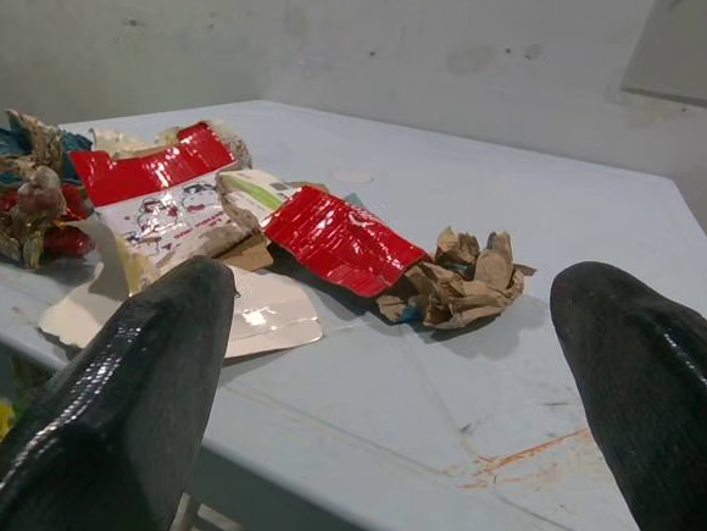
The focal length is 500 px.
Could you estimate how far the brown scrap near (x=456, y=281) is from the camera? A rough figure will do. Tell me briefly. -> About 0.31 m.
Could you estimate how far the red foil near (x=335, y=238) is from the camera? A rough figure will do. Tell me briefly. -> About 0.33 m.
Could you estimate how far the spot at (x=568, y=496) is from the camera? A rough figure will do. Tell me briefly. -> About 0.20 m.
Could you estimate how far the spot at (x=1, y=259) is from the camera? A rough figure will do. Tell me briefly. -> About 0.31 m.
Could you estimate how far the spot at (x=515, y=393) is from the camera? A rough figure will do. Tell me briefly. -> About 0.26 m.
